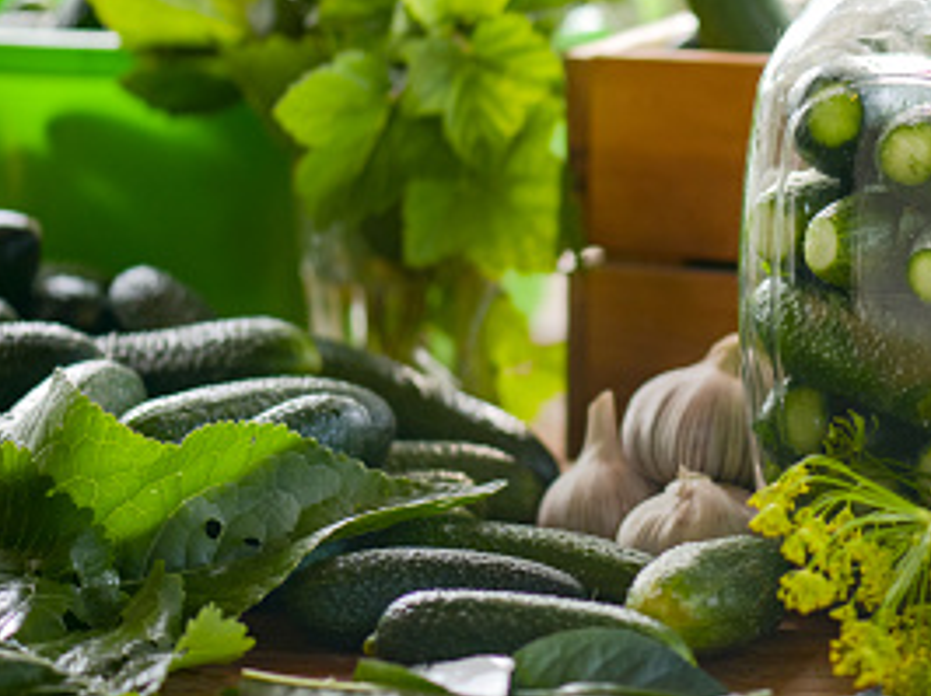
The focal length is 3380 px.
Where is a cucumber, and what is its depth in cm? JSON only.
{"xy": [495, 624], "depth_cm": 106.3}
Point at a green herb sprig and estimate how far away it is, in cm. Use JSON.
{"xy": [397, 54], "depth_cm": 134.9}
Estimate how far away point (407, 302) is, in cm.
142.9
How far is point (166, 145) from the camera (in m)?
1.448
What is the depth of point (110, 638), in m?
1.062
